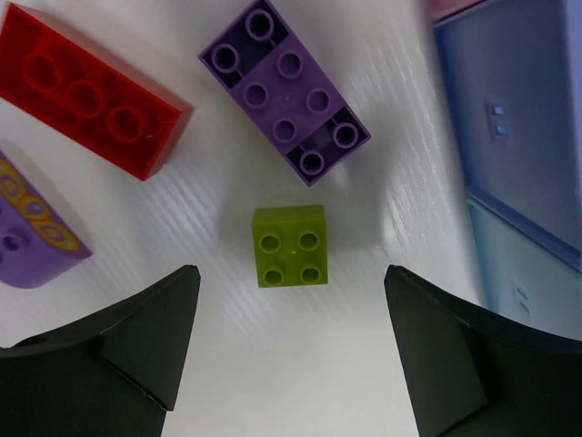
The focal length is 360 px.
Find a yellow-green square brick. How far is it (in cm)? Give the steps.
Position in the image: (291, 246)
Edges: (287, 206), (292, 286)
Span in pixels = sqrt((292 - 287)^2 + (286 - 206)^2) = 80 px
True span ≈ 3.6 cm
Depth = focal length * true span / span in pixels = 360 * 3.6 / 80 = 16.2 cm
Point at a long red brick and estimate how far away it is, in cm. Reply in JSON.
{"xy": [91, 91], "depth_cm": 13.1}
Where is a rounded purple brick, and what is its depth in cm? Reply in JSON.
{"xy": [32, 237], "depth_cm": 15.2}
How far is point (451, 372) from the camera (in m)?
0.089
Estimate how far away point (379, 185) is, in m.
0.161
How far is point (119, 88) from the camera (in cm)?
13.0
